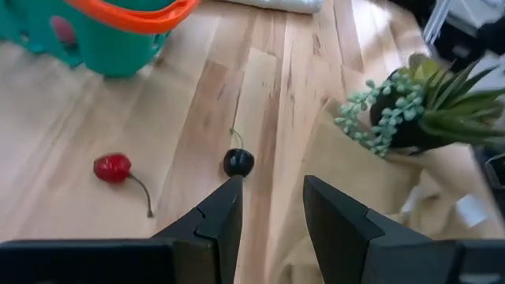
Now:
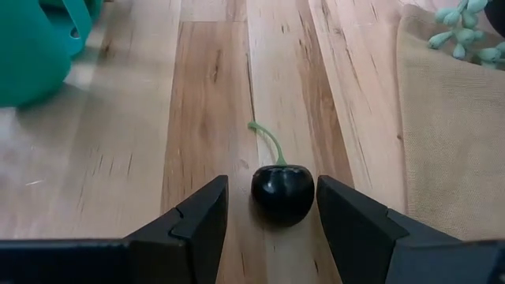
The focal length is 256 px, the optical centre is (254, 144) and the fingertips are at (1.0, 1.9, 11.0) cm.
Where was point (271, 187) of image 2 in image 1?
[234, 159]
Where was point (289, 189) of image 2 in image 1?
[243, 160]
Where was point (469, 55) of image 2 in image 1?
[350, 133]
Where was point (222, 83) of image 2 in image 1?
[221, 101]
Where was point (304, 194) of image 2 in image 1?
[249, 165]
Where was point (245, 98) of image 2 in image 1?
[232, 114]
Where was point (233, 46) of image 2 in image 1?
[232, 84]
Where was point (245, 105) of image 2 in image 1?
[230, 117]
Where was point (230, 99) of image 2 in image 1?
[224, 111]
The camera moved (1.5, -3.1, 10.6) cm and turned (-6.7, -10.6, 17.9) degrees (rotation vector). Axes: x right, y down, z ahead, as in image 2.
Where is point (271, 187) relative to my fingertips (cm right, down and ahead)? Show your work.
Same point in image 1: (234, 159)
Lens distortion: small
With the camera's turn undone = (234, 159) rotated by (6.7, 10.6, -17.9) degrees = (282, 127)
Parallax in y = 127 − 187 = -60 px
Pixels from centre = 127 − 144 = -17 px
Depth = (focal length × move down − pixels from centre × move ahead) ÷ parallax = (256 × (-3.1) − (-17) × 10.6) ÷ (-60) = (-793.6 − (-180.2)) ÷ (-60) = -613.4 ÷ (-60) = 10.2 cm
Right of the camera = (x − centre x) × depth ÷ focal length = (271 − 254) × 10.2 ÷ 256 = 0.7 cm
Down from the camera = (y − centre y) × depth ÷ focal length = (187 − 144) × 10.2 ÷ 256 = 1.7 cm
Offset = (right, down, depth) − fingertips = (0.7, 1.7, 10.2) − (1.0, 1.9, 11.0) = (-0.3, -0.2, -0.8) cm
Is that point where the fingertips would close? yes
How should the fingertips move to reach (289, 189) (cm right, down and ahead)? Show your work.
Same point in image 1: (243, 160)
Lens distortion: small
With the camera's turn undone = (243, 160) rotated by (6.7, 10.6, -17.9) degrees = (291, 126)
Parallax in y = 126 − 189 = -63 px
Pixels from centre = 126 − 144 = -18 px
Depth = (focal length × move down − pixels from centre × move ahead) ÷ parallax = (256 × (-3.1) − (-18) × 10.6) ÷ (-63) = (-793.6 − (-190.8)) ÷ (-63) = -602.8 ÷ (-63) = 9.6 cm
Right of the camera = (x − centre x) × depth ÷ focal length = (289 − 254) × 9.6 ÷ 256 = 1.3 cm
Down from the camera = (y − centre y) × depth ÷ focal length = (189 − 144) × 9.6 ÷ 256 = 1.7 cm
Offset = (right, down, depth) − fingertips = (1.3, 1.7, 9.6) − (1.0, 1.9, 11.0) = (0.3, -0.2, -1.4) cm
Is that point where the fingertips would close? yes
